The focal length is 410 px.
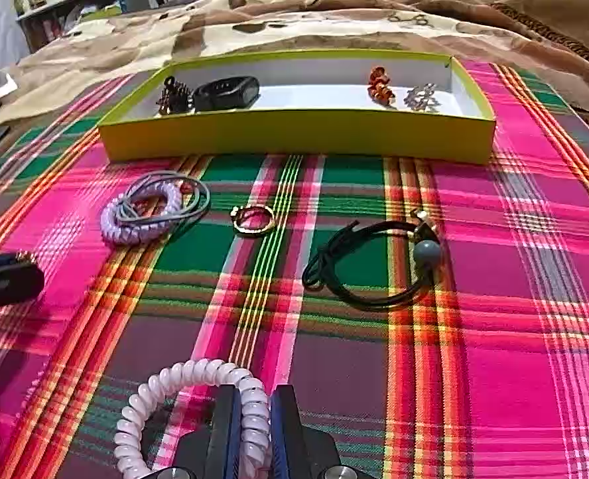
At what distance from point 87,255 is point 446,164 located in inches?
8.87

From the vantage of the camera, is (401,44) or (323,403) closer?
(323,403)

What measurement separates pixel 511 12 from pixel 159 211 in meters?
1.022

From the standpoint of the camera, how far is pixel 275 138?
0.868 ft

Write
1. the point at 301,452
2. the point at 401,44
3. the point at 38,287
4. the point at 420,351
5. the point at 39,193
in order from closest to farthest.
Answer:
the point at 301,452
the point at 420,351
the point at 38,287
the point at 39,193
the point at 401,44

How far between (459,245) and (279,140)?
134 millimetres

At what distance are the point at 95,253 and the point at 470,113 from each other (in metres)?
0.284

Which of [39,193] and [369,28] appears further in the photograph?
[369,28]

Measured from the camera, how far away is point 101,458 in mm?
119

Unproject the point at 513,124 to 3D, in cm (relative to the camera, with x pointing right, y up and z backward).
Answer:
(18.5, 10.1, -30.0)

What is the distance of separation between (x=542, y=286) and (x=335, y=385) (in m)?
0.113

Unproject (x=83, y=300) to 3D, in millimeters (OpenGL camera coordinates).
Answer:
(-105, -28, -182)

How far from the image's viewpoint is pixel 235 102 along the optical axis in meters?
0.326

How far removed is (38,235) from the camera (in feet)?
0.759

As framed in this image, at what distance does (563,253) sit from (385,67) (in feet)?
0.807

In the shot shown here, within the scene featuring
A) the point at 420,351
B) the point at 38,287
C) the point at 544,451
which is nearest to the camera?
the point at 544,451

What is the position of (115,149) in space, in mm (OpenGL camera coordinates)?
(-134, 72, -286)

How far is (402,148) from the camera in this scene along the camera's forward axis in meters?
0.254

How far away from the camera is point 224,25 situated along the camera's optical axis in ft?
2.834

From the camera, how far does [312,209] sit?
0.222m

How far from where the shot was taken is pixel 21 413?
13.3 centimetres

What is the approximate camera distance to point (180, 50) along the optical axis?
791 millimetres
